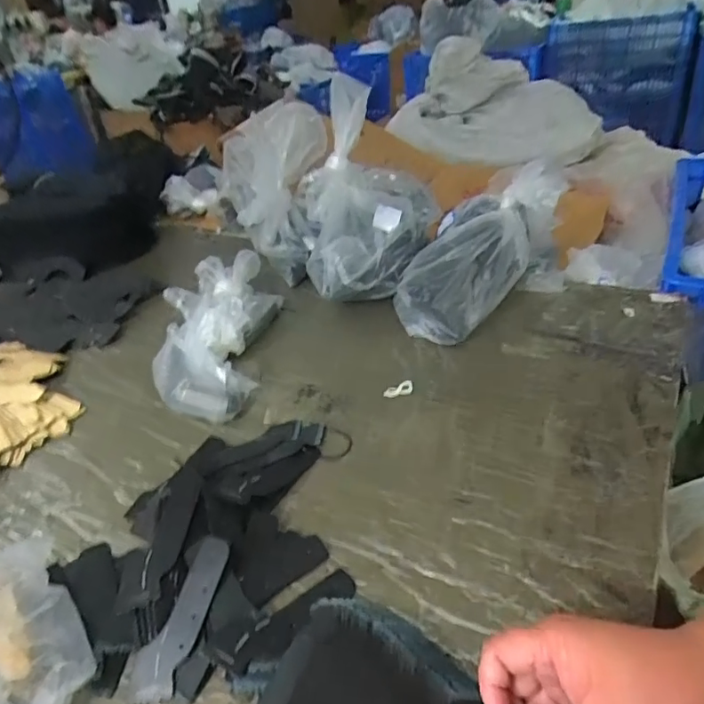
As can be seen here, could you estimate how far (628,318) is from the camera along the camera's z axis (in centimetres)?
66.7

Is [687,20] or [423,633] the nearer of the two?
[423,633]

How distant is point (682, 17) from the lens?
219.3 centimetres

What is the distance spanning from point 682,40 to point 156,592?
268.6 cm

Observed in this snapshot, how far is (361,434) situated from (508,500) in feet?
0.556

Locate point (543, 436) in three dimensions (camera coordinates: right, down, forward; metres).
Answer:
(0.192, 0.084, 0.538)

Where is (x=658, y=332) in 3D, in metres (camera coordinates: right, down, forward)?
(0.365, -0.023, 0.640)

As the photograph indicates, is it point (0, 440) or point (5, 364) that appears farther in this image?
point (5, 364)

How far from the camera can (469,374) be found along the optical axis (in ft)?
2.064

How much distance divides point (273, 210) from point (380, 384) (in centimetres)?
31.3

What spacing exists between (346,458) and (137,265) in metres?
0.602

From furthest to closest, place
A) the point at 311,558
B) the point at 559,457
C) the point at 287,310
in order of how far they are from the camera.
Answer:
1. the point at 287,310
2. the point at 559,457
3. the point at 311,558

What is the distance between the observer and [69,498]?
1.814ft

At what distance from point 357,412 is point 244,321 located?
0.197 metres

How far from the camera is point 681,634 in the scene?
0.305 meters

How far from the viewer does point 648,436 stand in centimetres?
51.5

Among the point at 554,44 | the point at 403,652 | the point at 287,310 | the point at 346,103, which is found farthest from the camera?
the point at 554,44

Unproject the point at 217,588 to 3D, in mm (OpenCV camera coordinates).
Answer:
(-106, 186, 425)

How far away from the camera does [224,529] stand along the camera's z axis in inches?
18.62

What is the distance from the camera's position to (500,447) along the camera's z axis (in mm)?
536

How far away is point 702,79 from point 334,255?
92.27 inches

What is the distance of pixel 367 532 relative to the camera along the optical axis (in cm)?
47.7

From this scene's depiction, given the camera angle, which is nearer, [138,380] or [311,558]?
[311,558]
